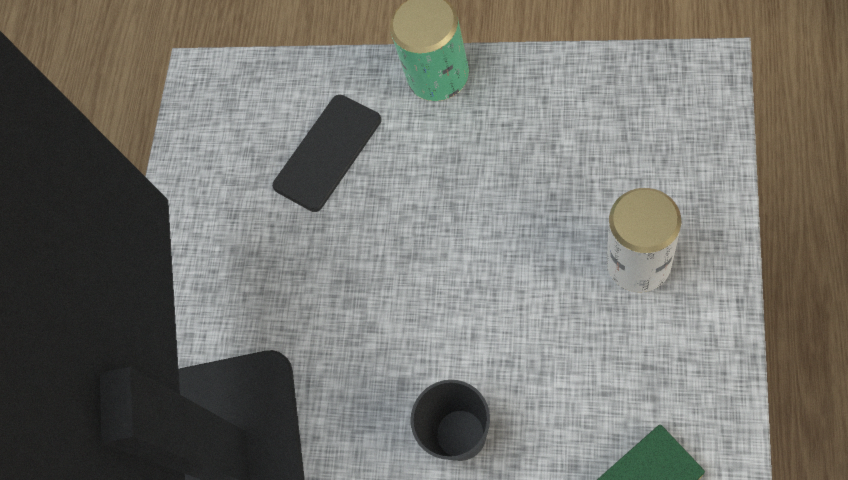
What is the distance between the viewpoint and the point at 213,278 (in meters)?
1.063

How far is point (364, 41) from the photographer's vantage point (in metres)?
2.047

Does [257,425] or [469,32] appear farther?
[469,32]

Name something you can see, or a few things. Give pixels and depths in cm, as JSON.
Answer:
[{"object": "phone", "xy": [326, 153], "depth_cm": 109.0}]

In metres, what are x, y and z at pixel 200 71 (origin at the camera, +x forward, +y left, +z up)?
(1.172, 0.277, 0.209)

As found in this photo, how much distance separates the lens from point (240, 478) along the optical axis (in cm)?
93.3

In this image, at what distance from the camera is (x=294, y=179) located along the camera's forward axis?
3.556 feet

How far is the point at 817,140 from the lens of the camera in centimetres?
179.7

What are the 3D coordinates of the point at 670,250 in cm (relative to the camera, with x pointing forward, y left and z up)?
(88.9, -23.2, -1.0)

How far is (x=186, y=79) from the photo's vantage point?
117.1 cm

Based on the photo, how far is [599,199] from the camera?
3.359ft

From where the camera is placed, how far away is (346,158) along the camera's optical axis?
108.3 centimetres

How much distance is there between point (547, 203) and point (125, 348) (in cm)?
47.1

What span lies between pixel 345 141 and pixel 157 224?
0.256 metres

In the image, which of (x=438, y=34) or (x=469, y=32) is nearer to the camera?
(x=438, y=34)

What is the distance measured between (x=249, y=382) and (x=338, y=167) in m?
0.262

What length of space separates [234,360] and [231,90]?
344 mm

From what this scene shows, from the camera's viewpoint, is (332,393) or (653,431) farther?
(332,393)
